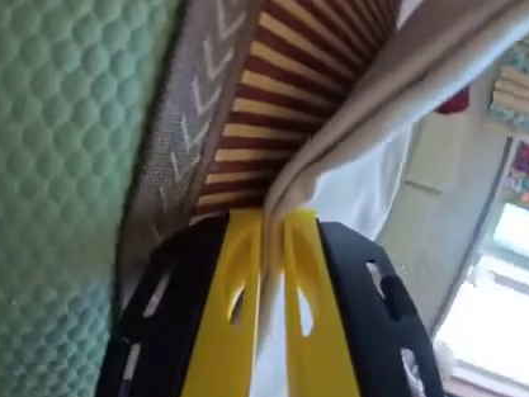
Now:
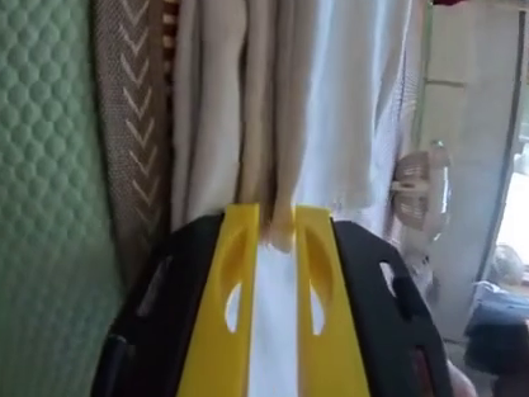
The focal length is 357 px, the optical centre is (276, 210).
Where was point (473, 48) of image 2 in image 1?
[456, 159]
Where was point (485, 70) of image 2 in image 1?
[461, 181]
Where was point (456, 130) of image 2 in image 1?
[420, 230]
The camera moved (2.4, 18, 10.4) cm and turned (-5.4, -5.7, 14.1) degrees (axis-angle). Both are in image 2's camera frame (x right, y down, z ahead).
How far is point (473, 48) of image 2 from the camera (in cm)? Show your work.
Same point in image 1: (456, 159)
Lens distortion: too large to triangulate
Estimated depth ~ 203.4 cm
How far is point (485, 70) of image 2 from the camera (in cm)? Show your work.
Same point in image 1: (461, 181)
Lens distortion: too large to triangulate
Estimated depth ~ 204.8 cm
